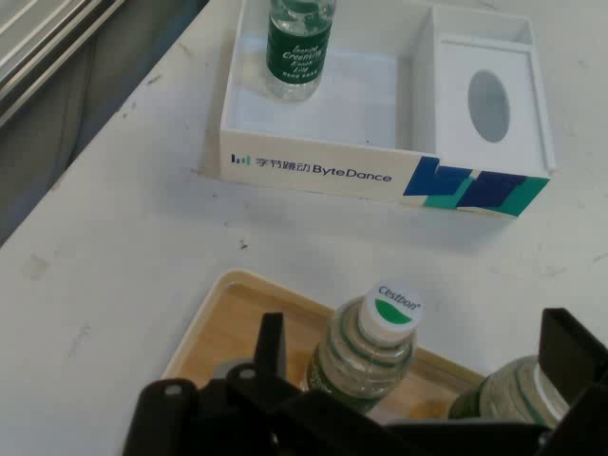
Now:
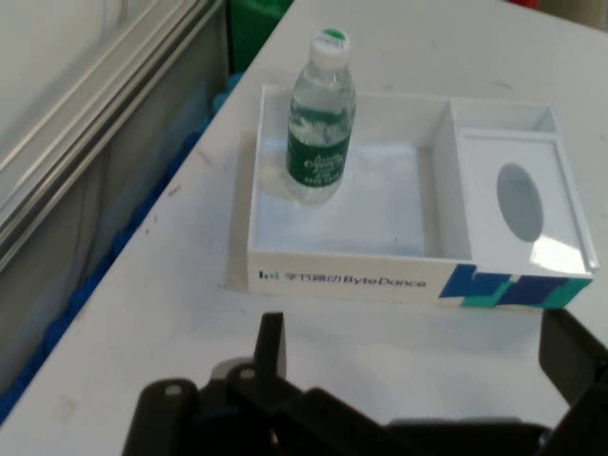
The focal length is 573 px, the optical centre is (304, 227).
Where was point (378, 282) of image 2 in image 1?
[346, 174]
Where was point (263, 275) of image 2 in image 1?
[235, 160]
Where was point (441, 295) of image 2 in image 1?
[405, 193]
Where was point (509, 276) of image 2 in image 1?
[470, 172]
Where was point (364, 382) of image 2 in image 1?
[325, 266]
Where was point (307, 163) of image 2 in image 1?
[286, 55]
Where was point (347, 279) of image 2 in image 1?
[316, 169]
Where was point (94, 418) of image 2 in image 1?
[64, 279]
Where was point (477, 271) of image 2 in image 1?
[440, 165]
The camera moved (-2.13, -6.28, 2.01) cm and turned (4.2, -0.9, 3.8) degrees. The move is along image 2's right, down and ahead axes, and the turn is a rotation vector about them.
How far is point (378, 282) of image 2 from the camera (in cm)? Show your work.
Same point in image 1: (346, 174)
Lens distortion: small
Corrected for the turn = (346, 174) rotated by (-4.2, 0.9, -3.8) degrees = (353, 213)
Disparity in y = 213 − 282 = -69 px
Pixels from centre = 213 − 227 = -14 px
Depth = (focal length × move down − pixels from centre × move ahead) ÷ disparity = (573 × (-6.28) − (-14) × 2.01) ÷ (-69) = (-3598.44 − (-28.14)) ÷ (-69) = -3570.3 ÷ (-69) = 51.7 cm
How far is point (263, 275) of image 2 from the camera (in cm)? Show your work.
Same point in image 1: (235, 160)
Lens distortion: small
Corrected for the turn = (235, 160) rotated by (-4.2, 0.9, -3.8) degrees = (242, 207)
Disparity in y = 207 − 275 = -68 px
Pixels from centre = 207 − 227 = -20 px
Depth = (focal length × move down − pixels from centre × move ahead) ÷ disparity = (573 × (-6.28) − (-20) × 2.01) ÷ (-68) = (-3598.44 − (-40.2)) ÷ (-68) = -3558.24 ÷ (-68) = 52.3 cm
